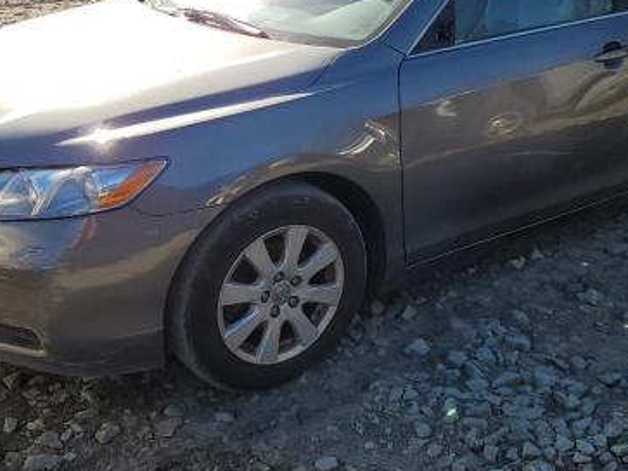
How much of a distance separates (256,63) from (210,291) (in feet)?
2.67

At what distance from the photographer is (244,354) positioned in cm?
314

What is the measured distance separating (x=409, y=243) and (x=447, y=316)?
0.46 metres

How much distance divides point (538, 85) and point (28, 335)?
211 cm

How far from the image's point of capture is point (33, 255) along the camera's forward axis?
2.72m

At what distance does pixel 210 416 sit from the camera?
124 inches

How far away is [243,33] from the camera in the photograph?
3.52 metres

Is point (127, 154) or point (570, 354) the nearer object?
point (127, 154)

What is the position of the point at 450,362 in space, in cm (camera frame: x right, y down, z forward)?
(50, 47, 342)

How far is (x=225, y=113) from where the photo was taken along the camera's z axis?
2.93 m

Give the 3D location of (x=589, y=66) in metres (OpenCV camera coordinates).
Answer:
(1.14, -0.70, 3.79)

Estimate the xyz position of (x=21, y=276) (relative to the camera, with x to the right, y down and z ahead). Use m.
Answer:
(-0.84, 0.12, 2.74)

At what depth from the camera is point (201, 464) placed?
292 cm

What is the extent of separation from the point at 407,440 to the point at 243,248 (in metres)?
0.81

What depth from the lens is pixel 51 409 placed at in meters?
3.19

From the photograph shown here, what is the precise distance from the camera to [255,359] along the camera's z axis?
316 centimetres

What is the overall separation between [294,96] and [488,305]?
1.34 m

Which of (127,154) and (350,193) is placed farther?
(350,193)

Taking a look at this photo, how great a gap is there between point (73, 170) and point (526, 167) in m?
1.82

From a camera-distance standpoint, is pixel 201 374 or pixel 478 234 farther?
pixel 478 234

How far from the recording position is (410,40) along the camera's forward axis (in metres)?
3.32
